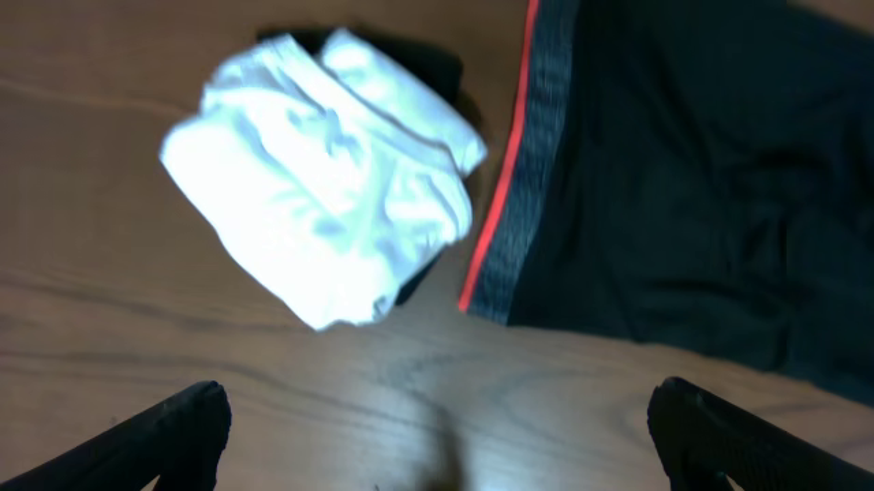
the white garment located at <320, 156> how wide
22.1 cm.

